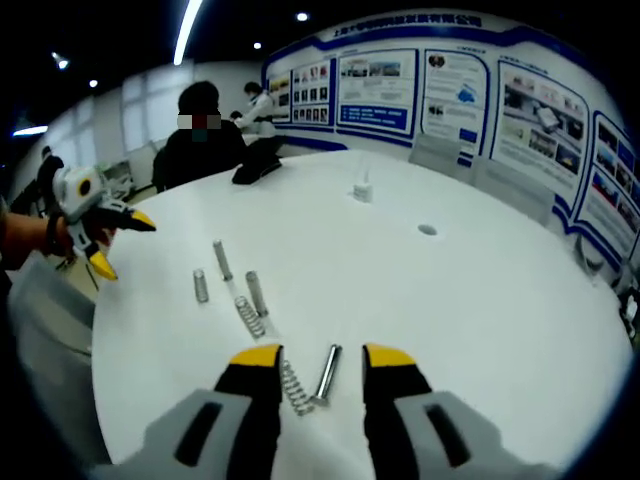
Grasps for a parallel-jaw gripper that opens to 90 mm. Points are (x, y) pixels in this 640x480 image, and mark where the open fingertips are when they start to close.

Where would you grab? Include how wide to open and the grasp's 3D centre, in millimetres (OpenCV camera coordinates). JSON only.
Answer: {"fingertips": [[235, 292], [277, 304]], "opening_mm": 49, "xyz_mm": [-68, 51, 199]}

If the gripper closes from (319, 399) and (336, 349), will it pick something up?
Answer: No

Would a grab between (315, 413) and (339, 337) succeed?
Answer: Yes

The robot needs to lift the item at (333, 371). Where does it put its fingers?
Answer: [[310, 368], [347, 377]]

